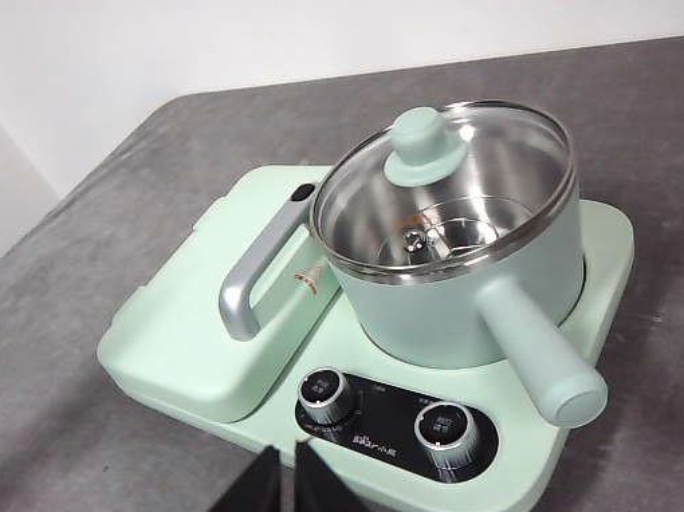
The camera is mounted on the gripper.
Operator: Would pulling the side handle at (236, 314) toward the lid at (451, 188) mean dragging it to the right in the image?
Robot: Yes
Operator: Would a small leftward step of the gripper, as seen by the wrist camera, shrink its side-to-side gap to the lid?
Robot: No
